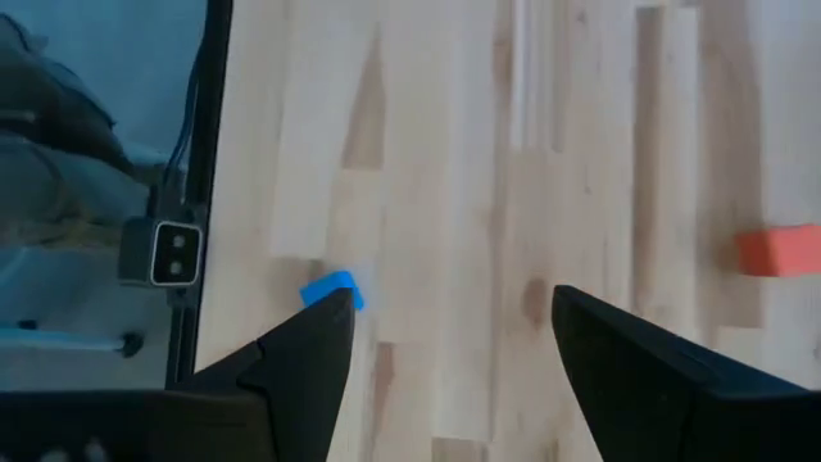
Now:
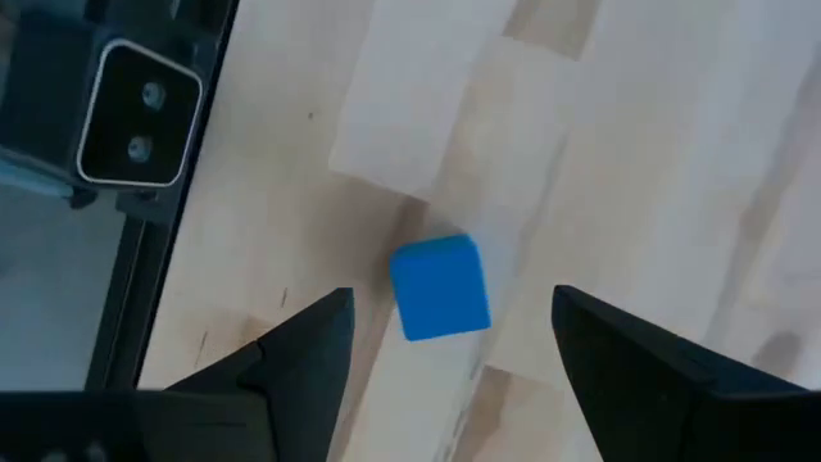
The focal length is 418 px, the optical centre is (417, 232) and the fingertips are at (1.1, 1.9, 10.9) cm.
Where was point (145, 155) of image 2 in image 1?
[178, 271]
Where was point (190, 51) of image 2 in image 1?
[192, 215]
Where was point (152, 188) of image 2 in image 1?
[184, 285]
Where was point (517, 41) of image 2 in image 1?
[350, 170]
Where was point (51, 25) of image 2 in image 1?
[134, 224]
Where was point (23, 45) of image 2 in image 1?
[125, 235]
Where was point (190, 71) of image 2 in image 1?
[194, 225]
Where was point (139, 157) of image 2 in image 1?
[176, 272]
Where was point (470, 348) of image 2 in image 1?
[366, 332]
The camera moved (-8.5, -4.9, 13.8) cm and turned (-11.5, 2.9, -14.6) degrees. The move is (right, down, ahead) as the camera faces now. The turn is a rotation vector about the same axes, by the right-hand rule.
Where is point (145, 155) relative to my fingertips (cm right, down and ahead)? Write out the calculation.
In image 1: (178, 271)
Lens distortion: small
With the camera's turn undone = (178, 271) rotated by (11.5, -2.9, 14.6) degrees = (154, 120)
Shift in y = 120 - 155 = -35 px
Pixels from centre = 120 - 232 = -112 px
Depth = (focal length · move down - pixels from centre · move ahead) / shift = (418 · (-4.9) - (-112) · 13.8) / (-35) = (-2048.2 - (-1545.6)) / (-35) = -502.6 / (-35) = 14.4 cm
Right of the camera = (x - centre x) · depth / focal length = (145 - 417) · 14.4 / 418 = -9.4 cm
Down from the camera = (y - centre y) · depth / focal length = (155 - 232) · 14.4 / 418 = -2.7 cm
Offset = (right, down, depth) - fingertips = (-9.4, -2.7, 14.4) - (1.1, 1.9, 10.9) = (-10.5, -4.6, 3.5) cm
Would closing now pinch that exact spot? no
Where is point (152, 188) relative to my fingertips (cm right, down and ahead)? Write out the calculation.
In image 1: (184, 285)
Lens distortion: small
With the camera's turn undone = (184, 285) rotated by (11.5, -2.9, 14.6) degrees = (158, 136)
Shift in y = 136 - 188 = -52 px
Pixels from centre = 136 - 232 = -96 px
Depth = (focal length · move down - pixels from centre · move ahead) / shift = (418 · (-4.9) - (-96) · 13.8) / (-52) = (-2048.2 - (-1324.8)) / (-52) = -723.4 / (-52) = 13.9 cm
Right of the camera = (x - centre x) · depth / focal length = (152 - 417) · 13.9 / 418 = -8.8 cm
Down from the camera = (y - centre y) · depth / focal length = (188 - 232) · 13.9 / 418 = -1.5 cm
Offset = (right, down, depth) - fingertips = (-8.8, -1.5, 13.9) - (1.1, 1.9, 10.9) = (-9.9, -3.4, 3.0) cm
Would closing now pinch that exact spot? no
